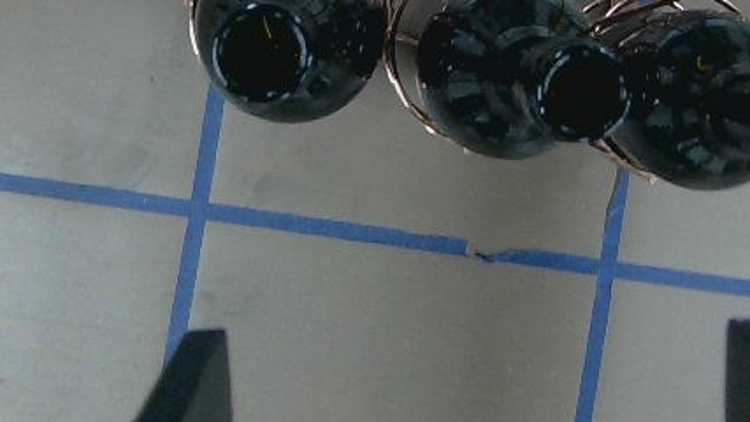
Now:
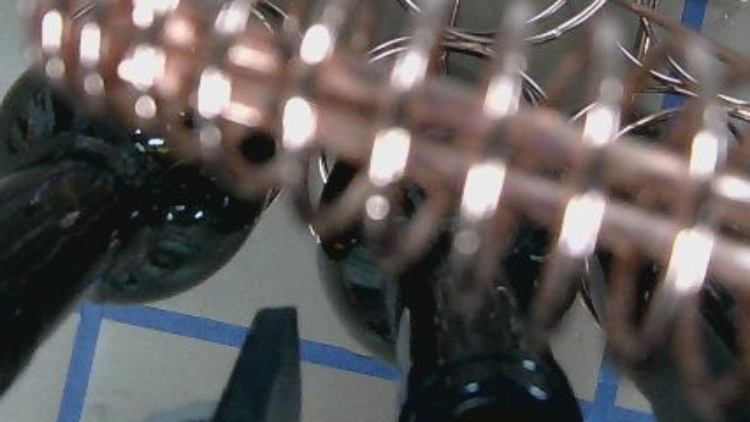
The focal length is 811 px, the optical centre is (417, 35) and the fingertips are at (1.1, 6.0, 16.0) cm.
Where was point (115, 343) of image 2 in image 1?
[217, 239]
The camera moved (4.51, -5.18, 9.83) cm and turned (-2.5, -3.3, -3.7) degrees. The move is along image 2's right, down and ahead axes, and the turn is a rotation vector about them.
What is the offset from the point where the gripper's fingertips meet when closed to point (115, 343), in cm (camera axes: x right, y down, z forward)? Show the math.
Same point in image 1: (217, 239)
Lens distortion: small
Without the rotation = (217, 239) rotated by (2.5, 3.3, 3.7) degrees = (256, 188)
Parallax in y = 188 − 343 = -155 px
Pixels from centre = 188 − 35 = 153 px
Depth = (focal length × move down − pixels from centre × move ahead) ÷ parallax = (811 × (-5.18) − 153 × 9.83) ÷ (-155) = (-4200.98 − 1503.99) ÷ (-155) = -5704.97 ÷ (-155) = 36.8 cm
Right of the camera = (x − centre x) × depth ÷ focal length = (115 − 417) × 36.8 ÷ 811 = -13.7 cm
Down from the camera = (y − centre y) × depth ÷ focal length = (343 − 35) × 36.8 ÷ 811 = 14.0 cm
Offset = (right, down, depth) − fingertips = (-13.7, 14.0, 36.8) − (1.1, 6.0, 16.0) = (-14.8, 8.0, 20.8) cm
Between the fingers? no
